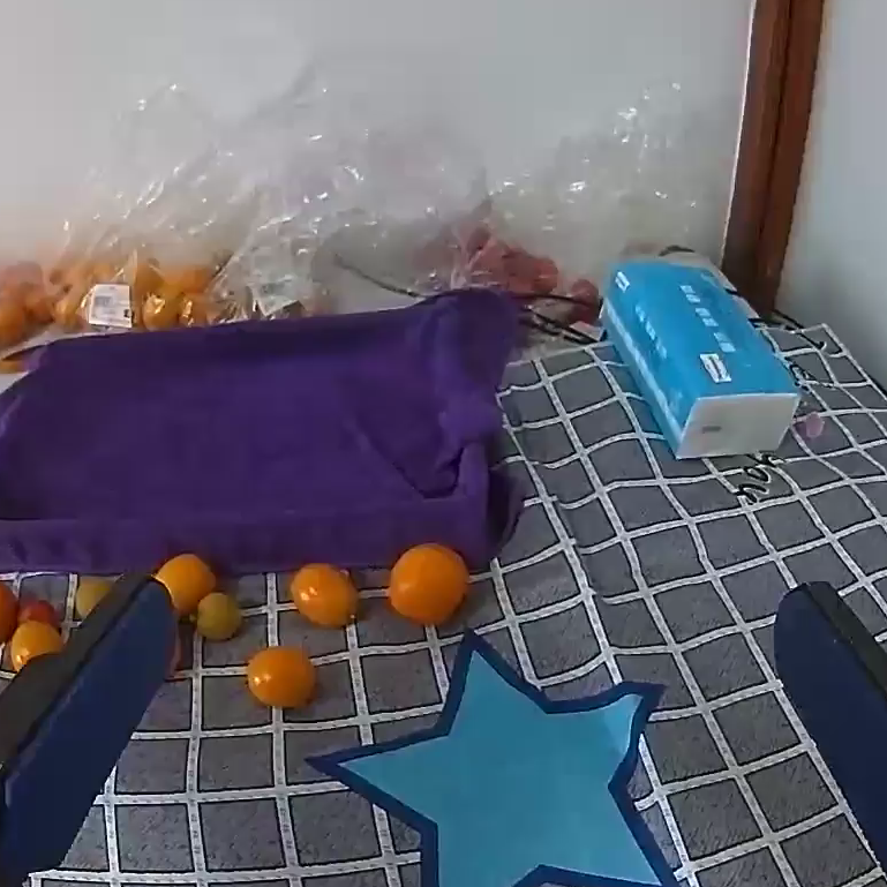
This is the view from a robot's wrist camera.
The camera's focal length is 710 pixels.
i need the depth for the orange seen at (431,574)
[A] 34.6 cm [B] 18.5 cm [C] 121.1 cm [D] 64.7 cm
A
i need the depth for the purple towel seen at (302,440)
[A] 10.0 cm [B] 4.6 cm [C] 21.5 cm [D] 46.4 cm
D
i need the depth for the blue tissue pack seen at (720,388)
[A] 21.6 cm [B] 41.9 cm
B
Does the orange seen at (431,574) measure wider than 6 cm across?
[A] Yes [B] No
B
Next, the distance between the purple towel seen at (302,440) and the blue tissue pack seen at (720,388).
[A] 48.3 cm [B] 27.1 cm
B
